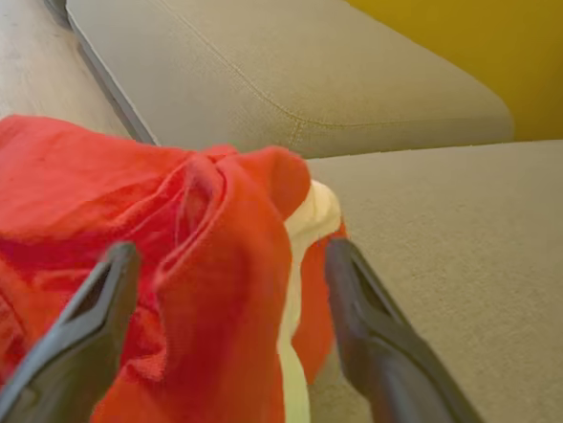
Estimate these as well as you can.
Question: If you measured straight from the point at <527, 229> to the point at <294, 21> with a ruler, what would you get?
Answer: The estimated distance from the point at <294, 21> to the point at <527, 229> is 0.568 m.

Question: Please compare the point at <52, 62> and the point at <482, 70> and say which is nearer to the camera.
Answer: Measured from the camera, the closer of the point at <52, 62> and the point at <482, 70> is the point at <482, 70>.

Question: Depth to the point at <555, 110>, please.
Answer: The photo places the point at <555, 110> at a depth of 1.039 m.

